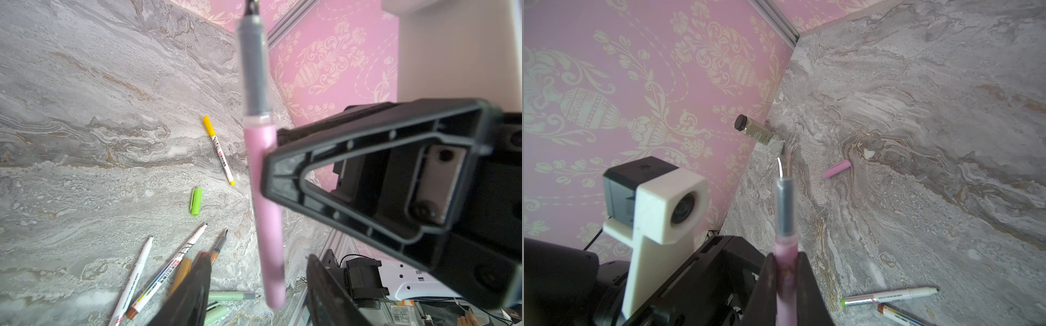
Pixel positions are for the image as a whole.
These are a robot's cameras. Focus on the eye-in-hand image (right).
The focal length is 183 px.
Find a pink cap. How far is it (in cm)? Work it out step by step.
Pixel: (837, 169)
Edge pixels: (823, 176), (850, 162)
Span in the image = sqrt((850 - 823)^2 + (176 - 162)^2) = 30 px
Physical span ≈ 5.9 cm
Depth = focal length * physical span / span in the image = 183 * 5.9 / 30 = 36.0 cm
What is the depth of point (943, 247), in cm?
22.7
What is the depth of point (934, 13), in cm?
32.5
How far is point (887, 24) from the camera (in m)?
0.389
